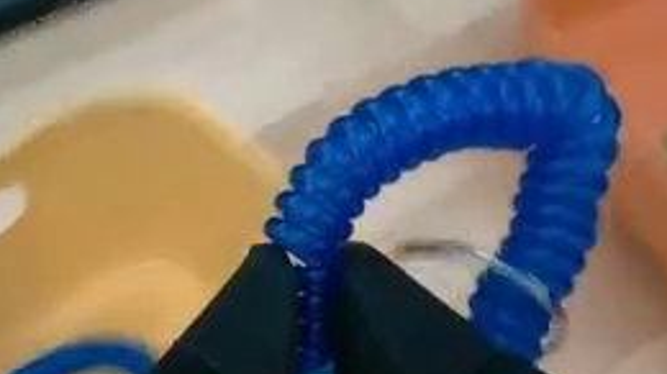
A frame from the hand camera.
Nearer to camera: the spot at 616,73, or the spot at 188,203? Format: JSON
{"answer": "spot at 188,203"}

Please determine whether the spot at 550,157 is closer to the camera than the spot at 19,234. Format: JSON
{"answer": true}

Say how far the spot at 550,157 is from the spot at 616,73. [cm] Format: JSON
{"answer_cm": 25.5}

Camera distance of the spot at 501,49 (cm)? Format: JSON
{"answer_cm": 36.1}

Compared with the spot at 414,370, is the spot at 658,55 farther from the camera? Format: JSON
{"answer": true}

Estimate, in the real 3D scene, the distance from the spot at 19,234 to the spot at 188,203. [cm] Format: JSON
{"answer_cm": 5.3}

